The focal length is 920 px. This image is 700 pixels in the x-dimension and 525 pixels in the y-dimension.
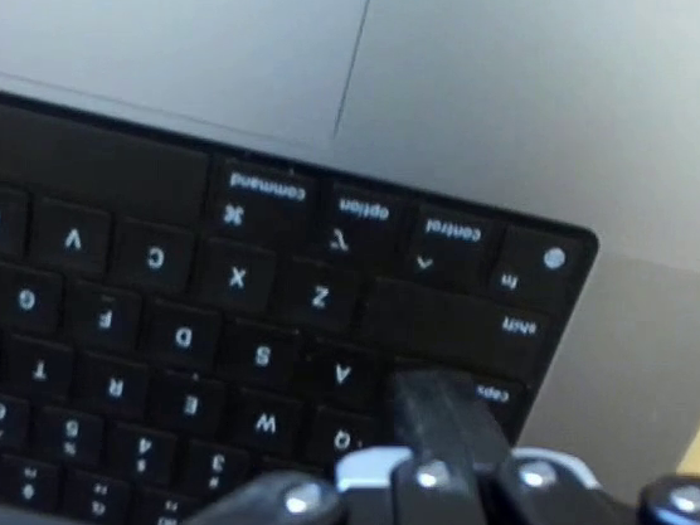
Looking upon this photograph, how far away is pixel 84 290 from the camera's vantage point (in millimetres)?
211

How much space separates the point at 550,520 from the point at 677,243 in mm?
102

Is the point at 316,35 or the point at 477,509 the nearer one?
the point at 477,509

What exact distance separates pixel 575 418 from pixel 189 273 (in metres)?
0.097

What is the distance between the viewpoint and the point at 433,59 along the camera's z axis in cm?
18.7

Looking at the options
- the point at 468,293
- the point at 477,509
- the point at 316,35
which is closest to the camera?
the point at 477,509

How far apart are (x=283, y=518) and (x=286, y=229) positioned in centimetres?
9.9

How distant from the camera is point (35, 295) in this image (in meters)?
0.212

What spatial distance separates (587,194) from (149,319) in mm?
101

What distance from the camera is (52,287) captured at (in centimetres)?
21.1

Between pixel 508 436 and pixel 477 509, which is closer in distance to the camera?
pixel 477 509

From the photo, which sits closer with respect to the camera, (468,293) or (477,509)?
(477,509)

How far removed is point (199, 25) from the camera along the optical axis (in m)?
0.185

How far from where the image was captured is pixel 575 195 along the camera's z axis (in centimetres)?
19.9

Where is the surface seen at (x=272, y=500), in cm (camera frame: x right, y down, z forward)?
(-1.0, 3.1, 11.6)

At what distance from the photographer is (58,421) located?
228 millimetres

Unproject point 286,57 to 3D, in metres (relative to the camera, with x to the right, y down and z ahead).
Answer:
(-0.013, -0.041, 0.188)

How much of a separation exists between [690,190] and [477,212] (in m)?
0.042

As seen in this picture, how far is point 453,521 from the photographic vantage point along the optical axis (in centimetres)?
11.5

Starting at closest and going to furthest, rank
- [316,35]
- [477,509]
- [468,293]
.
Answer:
[477,509] < [316,35] < [468,293]

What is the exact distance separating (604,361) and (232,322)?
0.086 meters

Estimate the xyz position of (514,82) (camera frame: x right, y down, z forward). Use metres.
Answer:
(0.032, -0.035, 0.189)

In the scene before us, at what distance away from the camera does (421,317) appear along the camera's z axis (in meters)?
0.212
